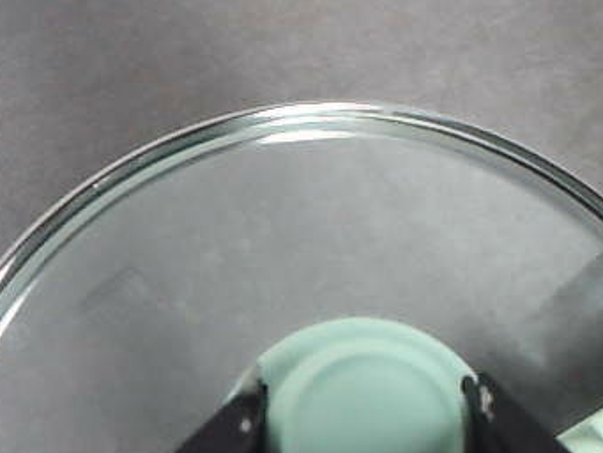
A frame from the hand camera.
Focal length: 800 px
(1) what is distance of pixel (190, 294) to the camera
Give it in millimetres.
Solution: ~399 mm
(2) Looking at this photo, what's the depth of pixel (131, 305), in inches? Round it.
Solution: ~16 in
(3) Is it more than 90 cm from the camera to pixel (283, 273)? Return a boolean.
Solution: false
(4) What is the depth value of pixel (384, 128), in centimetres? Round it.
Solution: ~17 cm
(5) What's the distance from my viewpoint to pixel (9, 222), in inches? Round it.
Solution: ~17 in
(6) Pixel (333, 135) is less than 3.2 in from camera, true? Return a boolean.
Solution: false
